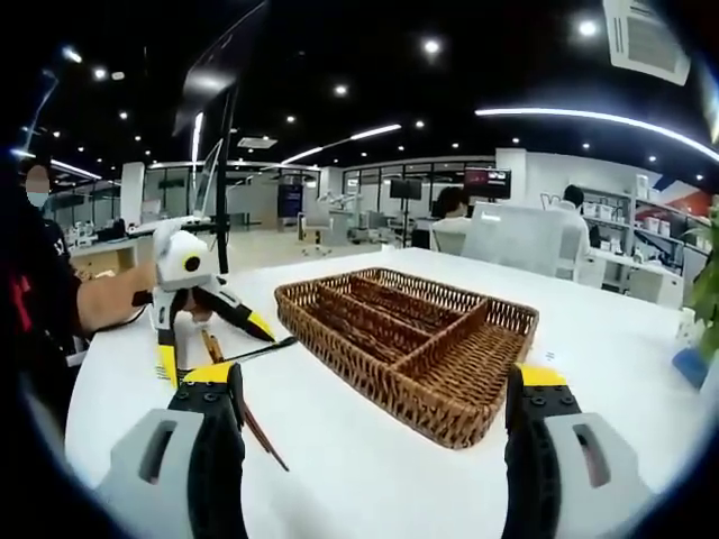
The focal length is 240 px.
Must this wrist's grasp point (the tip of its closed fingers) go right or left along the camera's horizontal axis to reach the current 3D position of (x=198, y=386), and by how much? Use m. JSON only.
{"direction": "left", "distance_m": 0.077}

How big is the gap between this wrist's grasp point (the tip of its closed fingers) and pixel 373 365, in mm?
79

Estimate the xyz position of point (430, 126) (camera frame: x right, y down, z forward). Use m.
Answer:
(1.199, -2.769, 4.179)

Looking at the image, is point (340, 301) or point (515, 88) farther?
point (515, 88)

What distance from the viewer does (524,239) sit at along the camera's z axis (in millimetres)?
828

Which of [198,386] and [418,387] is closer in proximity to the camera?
[198,386]

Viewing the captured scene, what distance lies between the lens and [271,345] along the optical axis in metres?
0.286

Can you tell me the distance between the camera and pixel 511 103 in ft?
8.734

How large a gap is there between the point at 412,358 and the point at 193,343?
0.297 m

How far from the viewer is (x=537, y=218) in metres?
0.795

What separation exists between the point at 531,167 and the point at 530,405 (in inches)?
217.31

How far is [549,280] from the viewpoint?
658mm

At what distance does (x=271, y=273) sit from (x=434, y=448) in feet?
1.941

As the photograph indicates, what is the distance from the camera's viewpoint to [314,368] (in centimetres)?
25.2

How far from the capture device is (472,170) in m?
2.754

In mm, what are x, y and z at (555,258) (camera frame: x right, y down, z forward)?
(699, -12, 709)

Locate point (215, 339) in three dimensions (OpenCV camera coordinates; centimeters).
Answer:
(-22.2, 11.0, 27.1)

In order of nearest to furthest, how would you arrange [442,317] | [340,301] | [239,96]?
1. [442,317]
2. [340,301]
3. [239,96]

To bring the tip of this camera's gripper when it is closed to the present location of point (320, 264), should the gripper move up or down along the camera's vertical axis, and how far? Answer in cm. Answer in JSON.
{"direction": "up", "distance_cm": 4.8}

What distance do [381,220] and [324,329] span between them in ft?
17.713

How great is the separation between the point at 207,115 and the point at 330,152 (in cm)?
315.0

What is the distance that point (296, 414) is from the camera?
17.8cm

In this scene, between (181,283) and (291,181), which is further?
(291,181)

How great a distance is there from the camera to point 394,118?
4006mm

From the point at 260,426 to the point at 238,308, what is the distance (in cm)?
16.9

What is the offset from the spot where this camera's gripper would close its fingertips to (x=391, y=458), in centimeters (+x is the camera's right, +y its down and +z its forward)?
(0.4, 9.9, 1.1)

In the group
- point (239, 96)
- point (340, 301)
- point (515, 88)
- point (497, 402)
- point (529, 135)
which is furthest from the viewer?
point (529, 135)
